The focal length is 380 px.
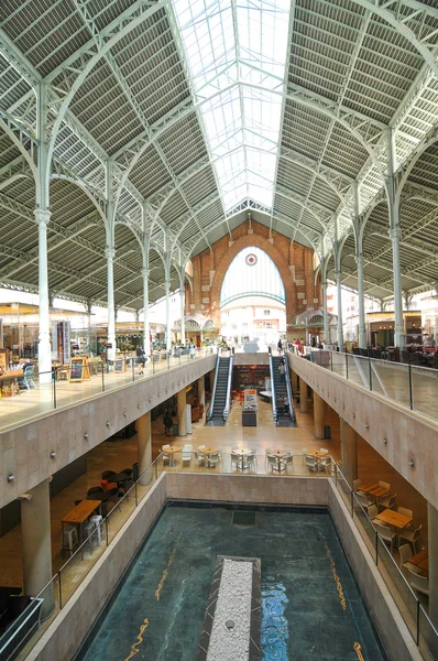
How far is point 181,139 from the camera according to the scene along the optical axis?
80.1 ft

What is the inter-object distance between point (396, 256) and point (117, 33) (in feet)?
48.1

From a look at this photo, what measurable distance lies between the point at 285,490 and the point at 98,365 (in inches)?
352

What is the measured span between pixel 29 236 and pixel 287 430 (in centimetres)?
2147

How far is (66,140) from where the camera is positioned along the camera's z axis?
59.8ft

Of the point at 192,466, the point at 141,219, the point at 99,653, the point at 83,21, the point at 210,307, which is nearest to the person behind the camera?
the point at 99,653

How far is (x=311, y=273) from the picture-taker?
4659cm

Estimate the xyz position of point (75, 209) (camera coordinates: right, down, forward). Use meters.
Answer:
(-9.48, -7.95, 25.33)

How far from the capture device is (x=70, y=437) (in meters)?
7.97

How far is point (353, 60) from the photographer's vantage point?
52.5 ft

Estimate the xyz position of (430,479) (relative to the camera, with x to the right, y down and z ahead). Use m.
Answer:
(3.17, 2.23, 5.74)

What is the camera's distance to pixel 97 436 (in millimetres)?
9188

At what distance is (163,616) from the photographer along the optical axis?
934cm

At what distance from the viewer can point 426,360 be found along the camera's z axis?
14.2 metres

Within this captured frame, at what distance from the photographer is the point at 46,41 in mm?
13195

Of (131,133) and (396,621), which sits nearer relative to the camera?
(396,621)

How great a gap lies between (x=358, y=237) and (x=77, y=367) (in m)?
20.8

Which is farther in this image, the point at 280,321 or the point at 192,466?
the point at 280,321

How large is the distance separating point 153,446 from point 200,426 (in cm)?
463

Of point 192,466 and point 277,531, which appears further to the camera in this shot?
point 192,466

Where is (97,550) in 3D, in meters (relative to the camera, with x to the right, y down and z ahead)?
(-3.16, 5.70, 9.97)

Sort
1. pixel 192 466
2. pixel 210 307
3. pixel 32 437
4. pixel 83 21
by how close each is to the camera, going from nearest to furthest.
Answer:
pixel 32 437 < pixel 83 21 < pixel 192 466 < pixel 210 307

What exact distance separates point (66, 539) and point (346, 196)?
25.7 meters
